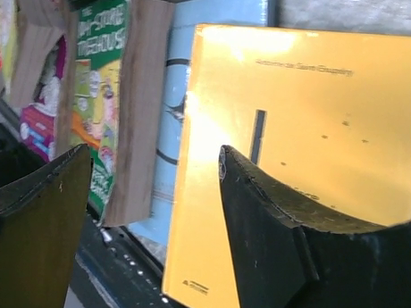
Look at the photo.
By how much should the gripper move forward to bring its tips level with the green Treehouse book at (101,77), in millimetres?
About 152 millimetres
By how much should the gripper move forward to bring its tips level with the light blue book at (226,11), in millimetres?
About 141 millimetres
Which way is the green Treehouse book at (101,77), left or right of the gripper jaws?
Left
